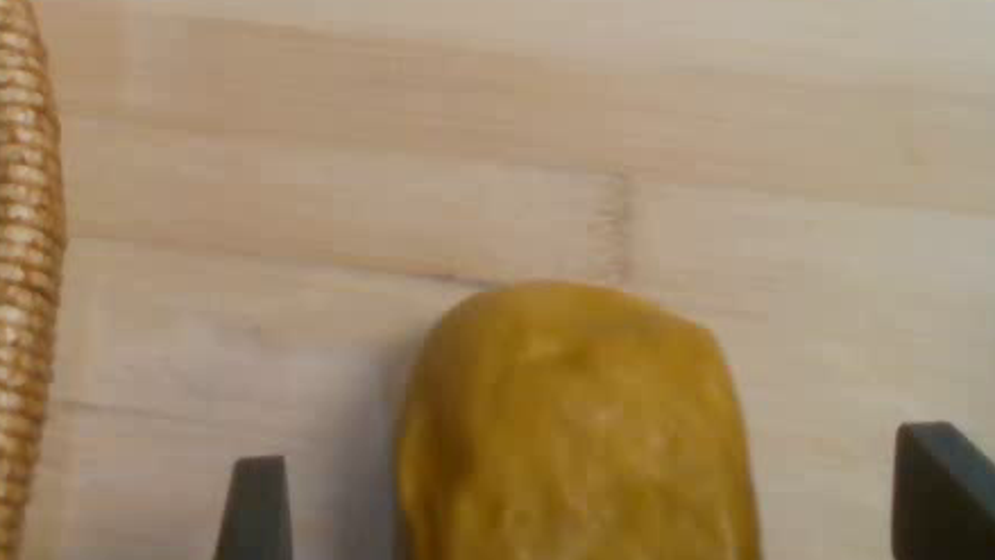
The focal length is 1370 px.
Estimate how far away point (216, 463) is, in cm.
25.2
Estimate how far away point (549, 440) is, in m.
0.21
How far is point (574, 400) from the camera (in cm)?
20.8
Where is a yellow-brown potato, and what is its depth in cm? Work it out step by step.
Position in the image: (583, 549)
Opposite edges: (401, 512), (749, 478)
Size in pixels = √((749 − 401)² + (512 − 478)²) = 350 px
Actual size ≈ 5.3 cm
Distance = focal length × actual size / size in pixels = 1370 × 5.3 / 350 = 20.7 cm
